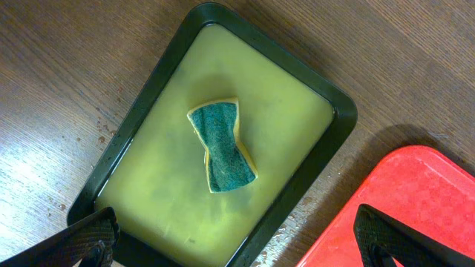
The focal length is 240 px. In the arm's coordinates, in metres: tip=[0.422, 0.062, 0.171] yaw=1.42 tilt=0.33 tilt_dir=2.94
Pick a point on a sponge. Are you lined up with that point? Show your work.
Sponge: at (231, 171)
Going straight down, the gripper lands at: (235, 149)
Offset right in the picture ≈ -0.003 m
Offset up in the picture ≈ -0.023 m
Picture right, in the arm's axes = (cos(yaw), sin(yaw)) = (cos(1.42), sin(1.42)) = (0.150, 0.989)
Picture up, in the arm's axes = (-sin(yaw), cos(yaw)) = (-0.989, 0.150)
Move = offset right * picture right + offset up * picture up = -0.003 * (0.150, 0.989) + (-0.023) * (-0.989, 0.150) = (0.022, -0.006) m
Target = tip + move = (0.422, 0.062) + (0.022, -0.006) = (0.444, 0.056) m
Length of the move = sqrt(0.022^2 + (-0.006)^2) = 0.023 m
Lined up (within 0.02 m)? 0.023 >= 0.02, so no
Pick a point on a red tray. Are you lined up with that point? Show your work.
Red tray: at (418, 188)
Going straight down, the gripper lands at: (235, 149)
Offset right in the picture ≈ 0.218 m
Offset up in the picture ≈ -0.050 m
Picture right, in the arm's axes = (cos(yaw), sin(yaw)) = (cos(1.42), sin(1.42)) = (0.150, 0.989)
Picture up, in the arm's axes = (-sin(yaw), cos(yaw)) = (-0.989, 0.150)
Move = offset right * picture right + offset up * picture up = 0.218 * (0.150, 0.989) + (-0.050) * (-0.989, 0.150) = (0.082, 0.208) m
Target = tip + move = (0.422, 0.062) + (0.082, 0.208) = (0.504, 0.270) m
Length of the move = sqrt(0.082^2 + 0.208^2) = 0.224 m
Lined up (within 0.02 m)? 0.224 >= 0.02, so no
